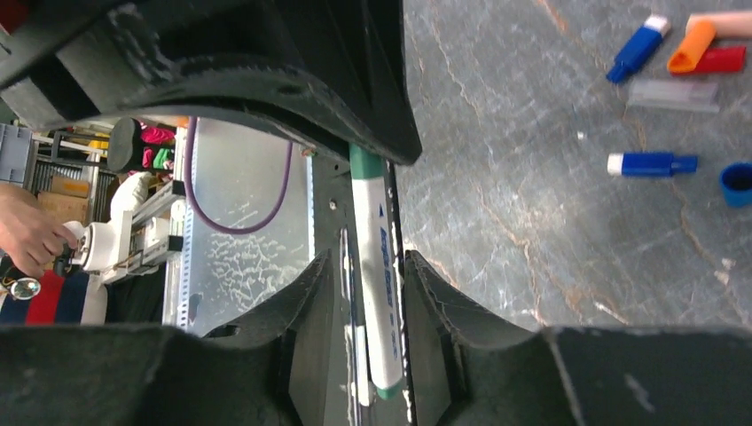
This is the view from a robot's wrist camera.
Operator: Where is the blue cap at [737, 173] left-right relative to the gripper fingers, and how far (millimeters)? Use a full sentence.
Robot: The TCP must translate sideways to align with the blue cap at [737, 173], by 173 mm right.
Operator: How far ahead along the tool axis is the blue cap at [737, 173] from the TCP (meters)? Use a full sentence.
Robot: In the gripper's forward direction, the gap from the tips to the blue cap at [737, 173] measures 0.047 m.
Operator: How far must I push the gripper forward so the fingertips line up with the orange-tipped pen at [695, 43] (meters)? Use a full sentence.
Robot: The remaining forward travel before the fingers are even with the orange-tipped pen at [695, 43] is 0.118 m.
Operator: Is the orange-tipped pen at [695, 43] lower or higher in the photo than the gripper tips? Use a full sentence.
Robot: The orange-tipped pen at [695, 43] is higher in the photo.
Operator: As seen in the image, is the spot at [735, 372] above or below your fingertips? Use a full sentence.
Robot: The spot at [735, 372] appears below the fingertips in the image.
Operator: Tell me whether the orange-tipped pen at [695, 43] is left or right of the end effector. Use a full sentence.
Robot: Measured against the claw, the orange-tipped pen at [695, 43] lies right.
